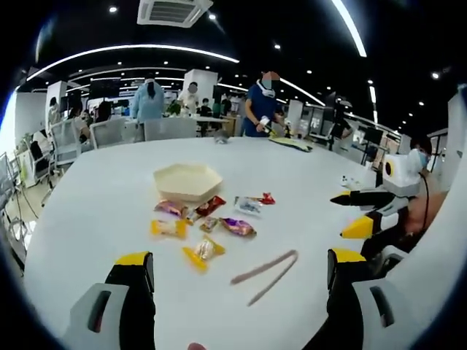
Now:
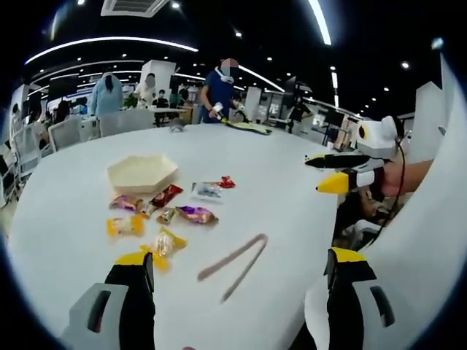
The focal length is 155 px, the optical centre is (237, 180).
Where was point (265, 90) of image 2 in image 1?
[307, 103]
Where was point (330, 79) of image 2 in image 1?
[369, 94]
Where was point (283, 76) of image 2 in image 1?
[323, 90]
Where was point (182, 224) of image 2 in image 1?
[223, 234]
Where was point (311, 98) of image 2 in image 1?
[351, 114]
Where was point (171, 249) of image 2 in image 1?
[211, 254]
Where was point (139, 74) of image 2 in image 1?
[181, 82]
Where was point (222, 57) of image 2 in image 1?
[263, 70]
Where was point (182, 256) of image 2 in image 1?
[220, 261]
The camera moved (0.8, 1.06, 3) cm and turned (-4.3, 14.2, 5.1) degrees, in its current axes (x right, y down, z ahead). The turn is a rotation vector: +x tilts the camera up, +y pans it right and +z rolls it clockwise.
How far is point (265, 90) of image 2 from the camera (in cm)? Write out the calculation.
Same point in image 1: (307, 103)
Lens distortion: too large to triangulate
Estimated depth ~ 534.5 cm
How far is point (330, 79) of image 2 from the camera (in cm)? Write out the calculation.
Same point in image 1: (369, 94)
Lens distortion: too large to triangulate
Estimated depth ~ 342.6 cm
